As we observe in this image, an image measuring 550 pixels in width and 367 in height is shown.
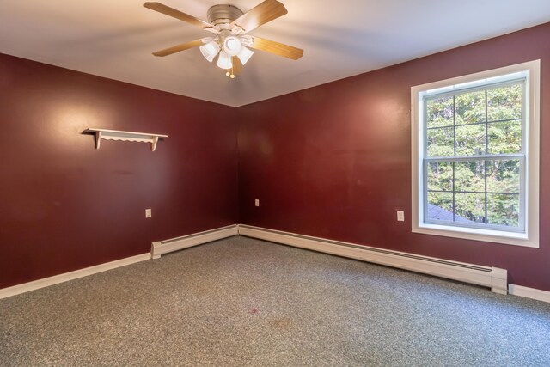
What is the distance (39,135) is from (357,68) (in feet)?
11.4

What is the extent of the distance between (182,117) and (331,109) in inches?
84.6

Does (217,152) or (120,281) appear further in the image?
(217,152)

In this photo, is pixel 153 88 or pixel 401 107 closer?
pixel 401 107

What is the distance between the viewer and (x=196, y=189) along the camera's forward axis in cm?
402

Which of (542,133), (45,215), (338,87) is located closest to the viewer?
(542,133)

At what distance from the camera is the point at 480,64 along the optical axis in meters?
2.38

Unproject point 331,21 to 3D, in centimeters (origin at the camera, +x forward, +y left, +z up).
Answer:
(201, -44, 126)

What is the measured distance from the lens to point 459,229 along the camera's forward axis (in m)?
2.59

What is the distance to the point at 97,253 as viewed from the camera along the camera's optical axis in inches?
119

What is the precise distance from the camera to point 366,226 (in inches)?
125

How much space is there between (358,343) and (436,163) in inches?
81.5

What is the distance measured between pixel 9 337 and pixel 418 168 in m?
3.75

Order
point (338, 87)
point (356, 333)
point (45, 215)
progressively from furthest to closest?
point (338, 87) → point (45, 215) → point (356, 333)

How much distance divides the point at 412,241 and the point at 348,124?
157 cm

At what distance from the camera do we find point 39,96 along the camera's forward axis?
103 inches

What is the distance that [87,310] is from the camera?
2123 millimetres

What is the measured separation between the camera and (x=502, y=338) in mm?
1703

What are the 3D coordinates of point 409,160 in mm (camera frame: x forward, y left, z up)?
(2830, -1473, 254)

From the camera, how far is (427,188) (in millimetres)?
2859

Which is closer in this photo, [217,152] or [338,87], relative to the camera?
[338,87]

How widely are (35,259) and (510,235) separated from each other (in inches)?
179

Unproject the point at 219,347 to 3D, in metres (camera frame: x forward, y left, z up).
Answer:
(1.65, 0.35, -1.05)
